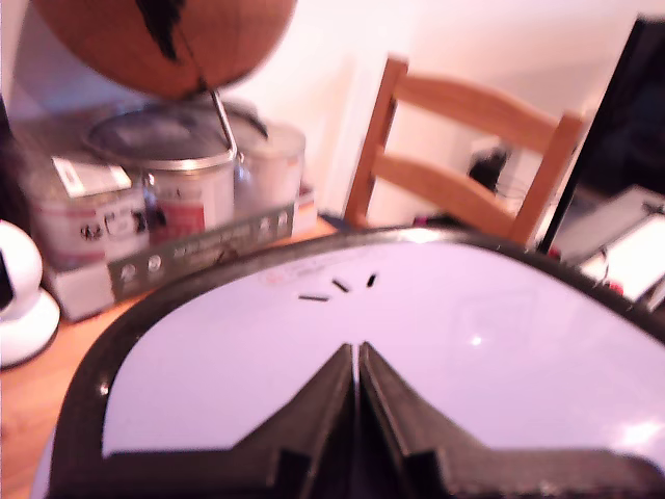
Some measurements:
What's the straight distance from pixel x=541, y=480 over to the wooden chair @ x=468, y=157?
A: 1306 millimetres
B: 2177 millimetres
A
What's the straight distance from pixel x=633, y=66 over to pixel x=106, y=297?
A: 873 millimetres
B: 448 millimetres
A
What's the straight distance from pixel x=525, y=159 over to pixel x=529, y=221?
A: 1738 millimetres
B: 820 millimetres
B
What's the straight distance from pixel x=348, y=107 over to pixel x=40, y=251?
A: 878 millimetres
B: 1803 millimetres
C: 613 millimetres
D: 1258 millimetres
C
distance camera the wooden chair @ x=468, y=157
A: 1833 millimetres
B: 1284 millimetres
B
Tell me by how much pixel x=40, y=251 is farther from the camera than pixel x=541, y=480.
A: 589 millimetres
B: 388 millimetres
B
